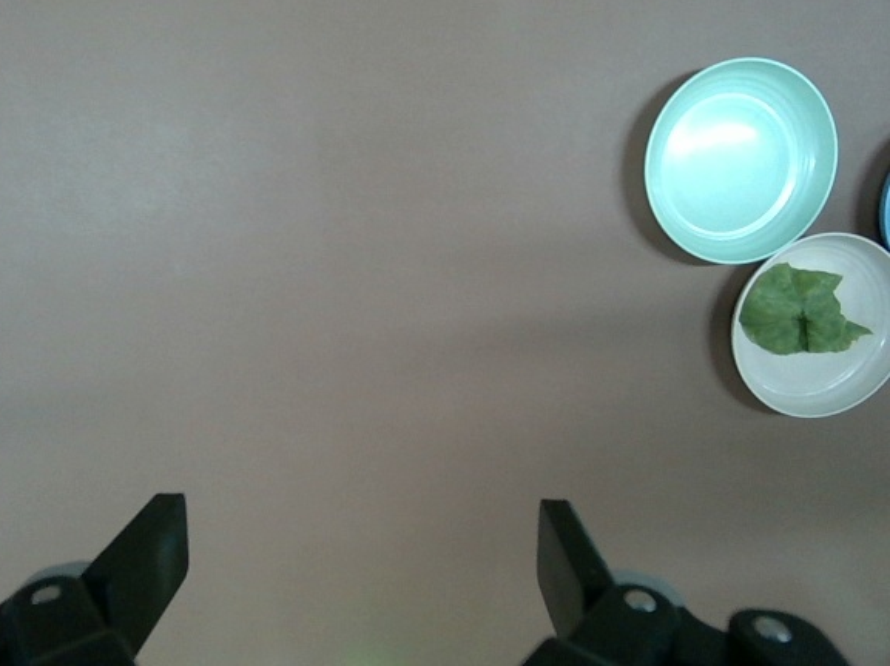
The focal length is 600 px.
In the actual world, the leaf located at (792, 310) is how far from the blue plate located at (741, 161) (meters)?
About 0.163 m.

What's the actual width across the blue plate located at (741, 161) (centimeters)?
Maybe 19.2 cm.

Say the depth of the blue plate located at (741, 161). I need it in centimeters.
About 60.6 cm from the camera.

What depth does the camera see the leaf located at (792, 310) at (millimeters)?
About 613 mm from the camera.

